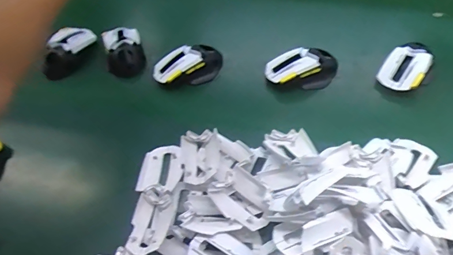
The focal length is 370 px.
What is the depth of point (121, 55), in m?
0.638
